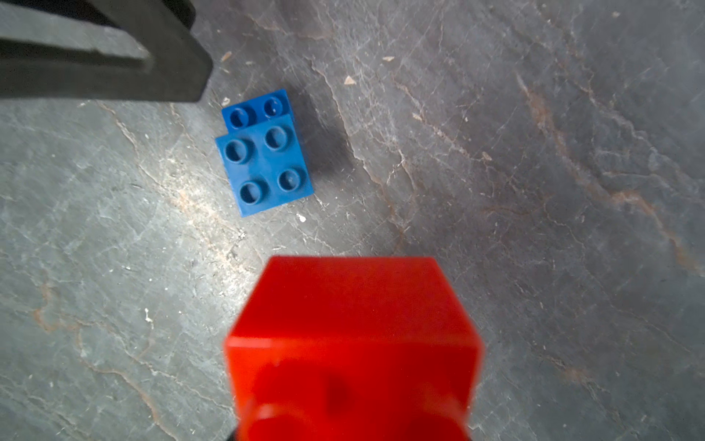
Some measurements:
From the camera, how far is the surface at x=202, y=142? (Unit: m) A rough figure will do. Number only.
0.13
Camera-to-surface at x=302, y=160 range? (Unit: m) A rough figure will do. Number only.
0.11
Tell me the distance between the surface at x=202, y=142 and the surface at x=518, y=388. (Unit: m) A rough figure will do. Number only.
0.24
How far from the camera would you say the surface at x=465, y=254 is? (Unit: m) A rough figure will do. Number only.
0.15
What's the depth of the surface at x=518, y=388 in this frame? (Unit: m) A rough figure will do. Number only.
0.17
camera to the surface at x=150, y=64 longer than camera to the surface at x=603, y=125? (yes/no)
no
For the log: distance between the surface at x=465, y=254 and the surface at x=150, y=64? (Unit: m) A rough figure will do. Number only.
0.17
More than 0.063 m between the camera and the surface at x=408, y=105? (yes/no)
yes
